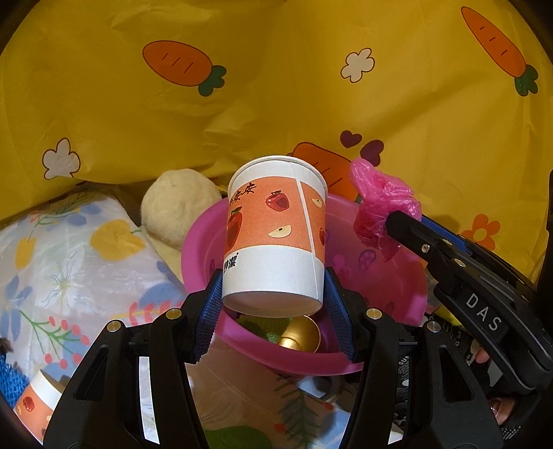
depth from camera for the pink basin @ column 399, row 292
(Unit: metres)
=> 0.193 metres
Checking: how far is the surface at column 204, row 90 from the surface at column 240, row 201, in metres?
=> 0.343 metres
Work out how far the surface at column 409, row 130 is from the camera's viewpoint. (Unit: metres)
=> 0.272 metres
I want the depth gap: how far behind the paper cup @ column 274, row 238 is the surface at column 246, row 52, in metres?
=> 0.210 metres
